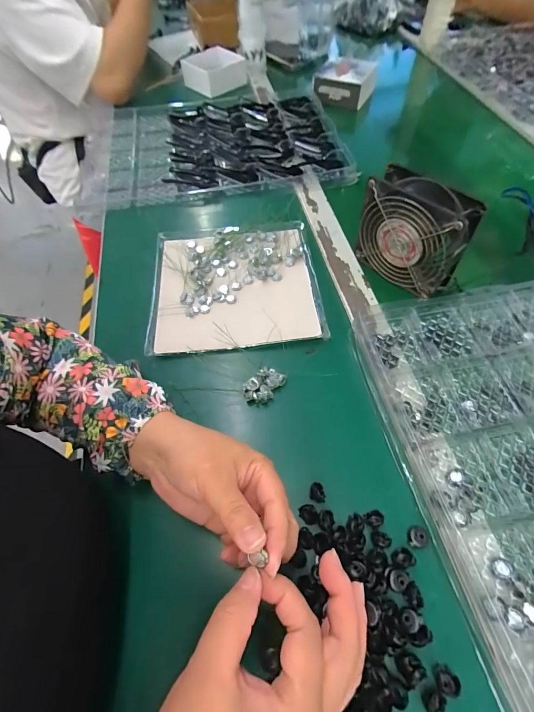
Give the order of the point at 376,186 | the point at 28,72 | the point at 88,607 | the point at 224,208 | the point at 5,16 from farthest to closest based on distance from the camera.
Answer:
1. the point at 28,72
2. the point at 5,16
3. the point at 224,208
4. the point at 376,186
5. the point at 88,607

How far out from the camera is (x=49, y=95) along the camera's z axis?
76.7 cm

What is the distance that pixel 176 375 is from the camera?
0.381 m

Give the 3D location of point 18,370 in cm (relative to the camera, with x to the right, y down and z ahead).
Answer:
(-19.8, 1.2, 27.3)

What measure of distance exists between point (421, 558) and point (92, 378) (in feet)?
1.016

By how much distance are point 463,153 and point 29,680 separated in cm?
134.2

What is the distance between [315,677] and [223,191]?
0.573 meters

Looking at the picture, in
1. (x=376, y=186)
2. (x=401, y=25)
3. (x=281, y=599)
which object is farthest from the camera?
(x=401, y=25)

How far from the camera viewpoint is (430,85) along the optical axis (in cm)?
94.1

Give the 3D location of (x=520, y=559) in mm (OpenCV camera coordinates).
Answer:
(192, 154, 261)

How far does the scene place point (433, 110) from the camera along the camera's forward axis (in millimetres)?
988

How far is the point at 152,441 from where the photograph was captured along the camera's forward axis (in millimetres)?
249

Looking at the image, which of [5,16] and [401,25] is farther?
[401,25]

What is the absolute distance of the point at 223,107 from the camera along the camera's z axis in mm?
715

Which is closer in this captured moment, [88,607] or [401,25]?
[88,607]

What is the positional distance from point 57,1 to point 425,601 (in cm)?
109.0

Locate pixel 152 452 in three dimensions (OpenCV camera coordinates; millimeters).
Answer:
(-83, 70, 250)

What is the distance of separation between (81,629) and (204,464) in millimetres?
159

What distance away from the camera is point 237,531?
0.650 feet

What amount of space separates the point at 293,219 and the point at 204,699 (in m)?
0.494

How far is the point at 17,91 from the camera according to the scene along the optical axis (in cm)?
78.1

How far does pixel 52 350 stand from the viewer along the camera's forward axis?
311 mm

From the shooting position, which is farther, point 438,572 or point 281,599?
point 438,572
